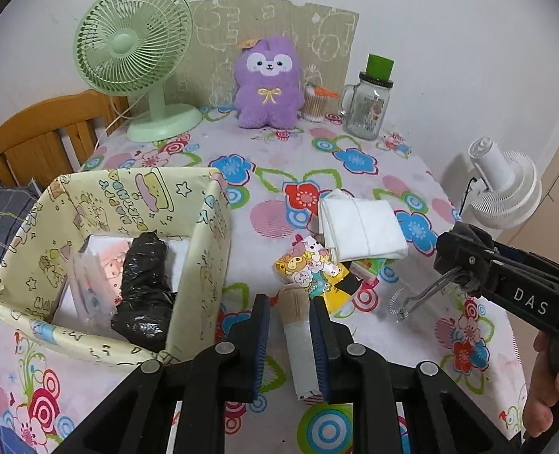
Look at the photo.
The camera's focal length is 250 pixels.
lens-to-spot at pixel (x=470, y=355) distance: 18 cm
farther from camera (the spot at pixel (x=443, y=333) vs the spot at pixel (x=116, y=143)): the spot at pixel (x=116, y=143)
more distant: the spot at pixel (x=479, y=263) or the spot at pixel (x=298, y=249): the spot at pixel (x=298, y=249)
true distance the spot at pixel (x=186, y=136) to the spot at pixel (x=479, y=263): 48 cm
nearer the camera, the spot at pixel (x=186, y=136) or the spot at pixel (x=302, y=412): the spot at pixel (x=302, y=412)
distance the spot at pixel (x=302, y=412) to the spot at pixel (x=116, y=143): 56 cm
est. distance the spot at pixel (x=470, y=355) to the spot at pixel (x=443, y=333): 5 cm
